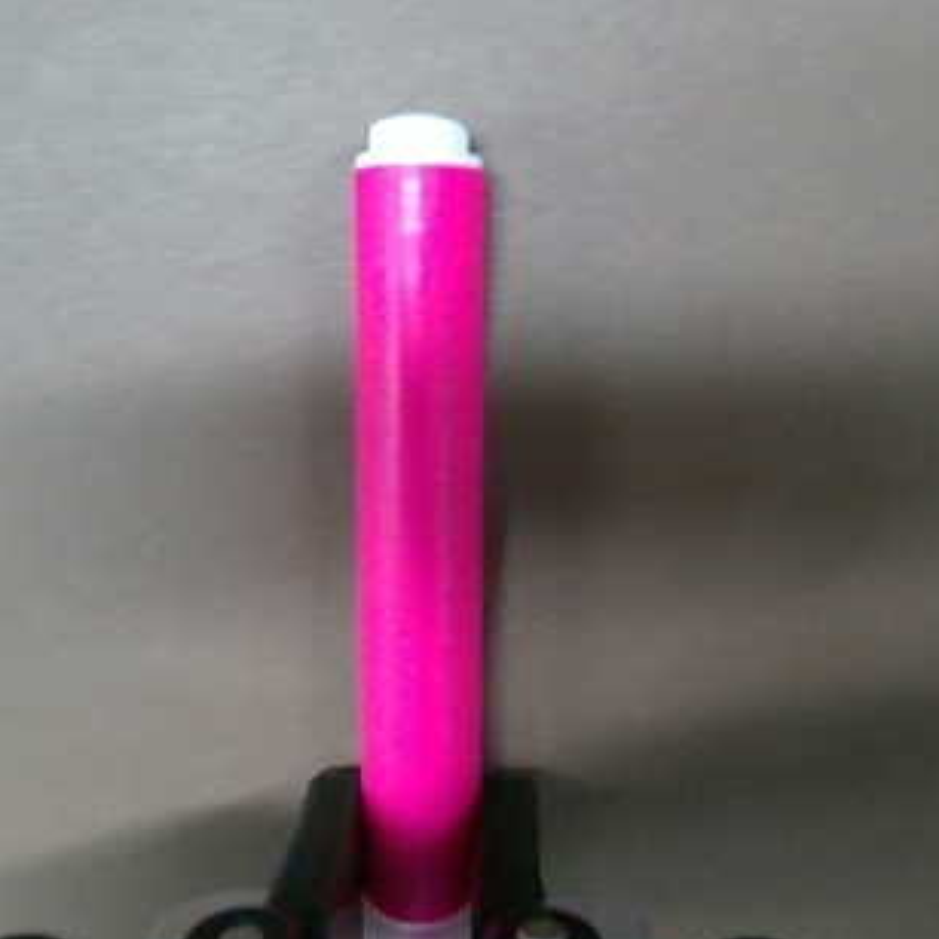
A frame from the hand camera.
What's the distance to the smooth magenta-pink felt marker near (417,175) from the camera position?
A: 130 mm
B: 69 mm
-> A: 130 mm
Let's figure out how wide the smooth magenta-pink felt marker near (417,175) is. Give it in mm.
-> 14 mm.
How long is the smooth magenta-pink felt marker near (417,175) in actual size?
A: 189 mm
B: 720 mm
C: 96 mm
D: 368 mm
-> C: 96 mm
